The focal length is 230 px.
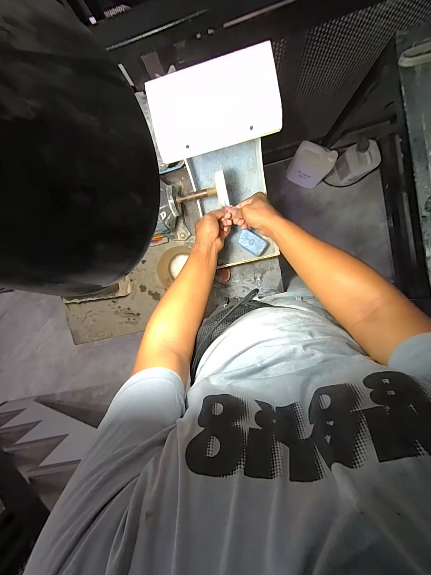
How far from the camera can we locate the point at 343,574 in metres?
0.126

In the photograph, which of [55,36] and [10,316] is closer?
[55,36]

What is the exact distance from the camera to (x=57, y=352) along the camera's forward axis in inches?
61.63

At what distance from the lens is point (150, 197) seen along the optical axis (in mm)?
139

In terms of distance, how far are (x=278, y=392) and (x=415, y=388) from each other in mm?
127

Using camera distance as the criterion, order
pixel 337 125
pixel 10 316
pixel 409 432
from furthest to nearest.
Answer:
1. pixel 10 316
2. pixel 337 125
3. pixel 409 432

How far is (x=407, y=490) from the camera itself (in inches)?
5.89

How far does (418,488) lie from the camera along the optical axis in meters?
0.149

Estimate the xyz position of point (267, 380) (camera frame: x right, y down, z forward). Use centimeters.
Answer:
(6.5, 11.5, 28.7)

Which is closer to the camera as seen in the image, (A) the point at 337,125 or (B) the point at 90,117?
(B) the point at 90,117

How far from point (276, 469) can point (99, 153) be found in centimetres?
24.4

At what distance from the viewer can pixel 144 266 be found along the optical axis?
0.713 m

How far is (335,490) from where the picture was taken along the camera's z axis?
163mm

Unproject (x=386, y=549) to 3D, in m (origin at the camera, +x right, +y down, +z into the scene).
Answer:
(0.095, 0.146, 0.129)

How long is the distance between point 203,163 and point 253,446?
2.097ft

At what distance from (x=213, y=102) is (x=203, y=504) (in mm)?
467

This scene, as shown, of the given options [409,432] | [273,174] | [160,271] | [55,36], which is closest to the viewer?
[55,36]

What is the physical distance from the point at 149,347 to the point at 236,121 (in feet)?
1.216

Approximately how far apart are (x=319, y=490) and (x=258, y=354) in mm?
172

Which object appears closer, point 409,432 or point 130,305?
point 409,432

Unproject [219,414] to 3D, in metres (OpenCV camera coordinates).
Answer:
(0.004, 0.129, 0.236)

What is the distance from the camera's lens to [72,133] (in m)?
0.101

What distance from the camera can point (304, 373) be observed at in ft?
0.898
